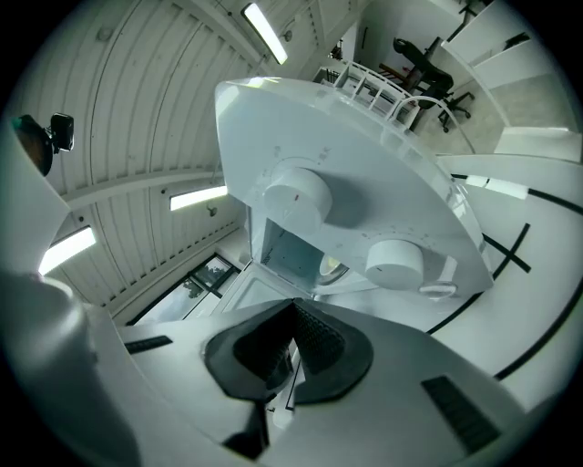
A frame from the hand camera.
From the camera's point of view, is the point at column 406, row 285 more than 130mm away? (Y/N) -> N
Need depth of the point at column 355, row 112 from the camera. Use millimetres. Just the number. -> 39
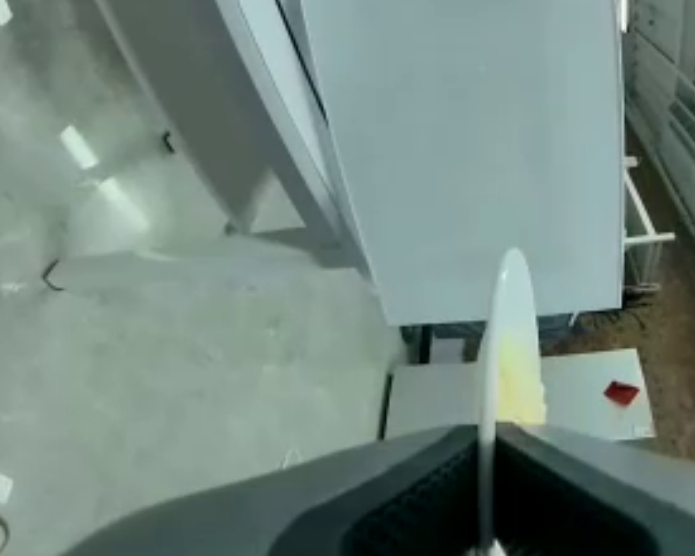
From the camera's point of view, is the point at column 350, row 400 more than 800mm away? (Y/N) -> Y
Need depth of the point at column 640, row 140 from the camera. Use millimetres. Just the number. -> 3045
